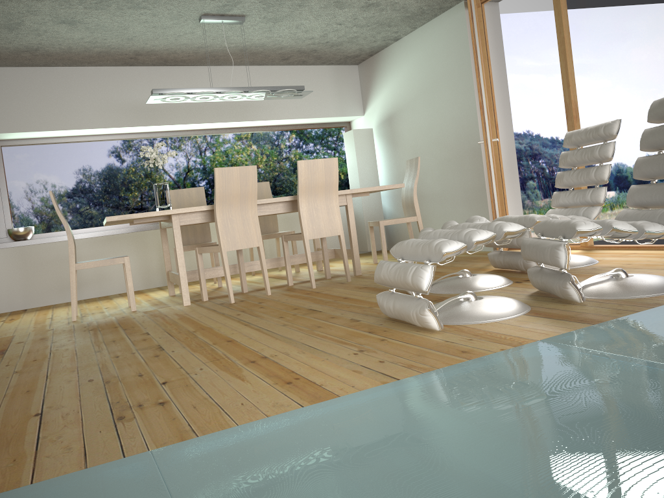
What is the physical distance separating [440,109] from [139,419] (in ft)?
16.3

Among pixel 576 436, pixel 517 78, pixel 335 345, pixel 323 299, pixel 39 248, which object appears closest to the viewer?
pixel 576 436

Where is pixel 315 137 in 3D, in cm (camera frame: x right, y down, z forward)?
(-22, -127, 772)

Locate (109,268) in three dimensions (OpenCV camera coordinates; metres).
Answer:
(-2.39, 0.39, 6.17)

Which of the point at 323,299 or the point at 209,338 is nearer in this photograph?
the point at 209,338

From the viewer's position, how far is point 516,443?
1.32 m

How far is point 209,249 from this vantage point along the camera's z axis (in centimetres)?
447

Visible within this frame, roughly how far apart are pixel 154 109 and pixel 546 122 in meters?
16.2

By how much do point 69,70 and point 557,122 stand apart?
17214 mm

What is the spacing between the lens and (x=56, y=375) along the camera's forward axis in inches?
103

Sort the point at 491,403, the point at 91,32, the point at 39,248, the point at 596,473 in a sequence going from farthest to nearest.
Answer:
1. the point at 39,248
2. the point at 91,32
3. the point at 491,403
4. the point at 596,473

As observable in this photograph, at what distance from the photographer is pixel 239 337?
2.97 metres

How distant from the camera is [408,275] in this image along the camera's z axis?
8.42ft

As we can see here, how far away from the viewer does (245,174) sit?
173 inches

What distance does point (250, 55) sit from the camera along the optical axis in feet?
21.2

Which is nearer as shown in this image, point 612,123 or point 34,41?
point 612,123

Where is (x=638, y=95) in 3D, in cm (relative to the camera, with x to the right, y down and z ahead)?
(226, -100, 423)

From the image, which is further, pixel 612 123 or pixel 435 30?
pixel 435 30

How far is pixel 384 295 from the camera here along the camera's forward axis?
2.91 meters

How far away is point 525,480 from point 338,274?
4.20 m

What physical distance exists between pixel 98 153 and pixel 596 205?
5.22 metres

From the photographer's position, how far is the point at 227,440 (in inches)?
61.6

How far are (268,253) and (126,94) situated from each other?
7.84 ft
